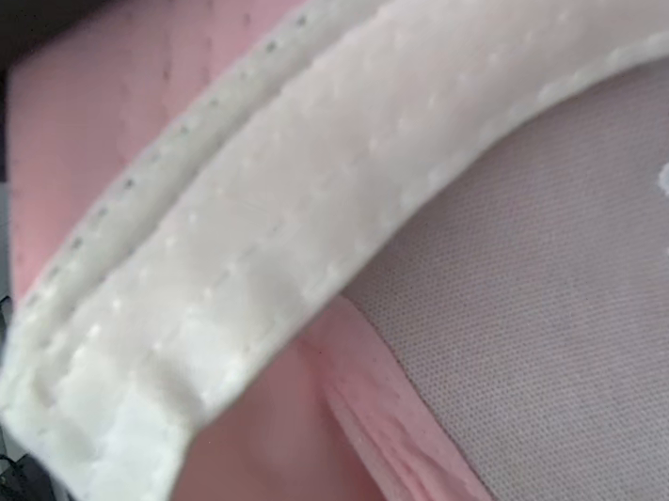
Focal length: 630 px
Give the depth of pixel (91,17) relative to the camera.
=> Maybe 69 mm.
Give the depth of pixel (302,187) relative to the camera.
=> Maybe 67 mm.
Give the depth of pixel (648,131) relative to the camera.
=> Maybe 75 mm.
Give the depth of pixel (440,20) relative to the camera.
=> Maybe 67 mm.
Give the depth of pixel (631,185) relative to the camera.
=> Maybe 79 mm.
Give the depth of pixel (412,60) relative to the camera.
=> Maybe 67 mm.
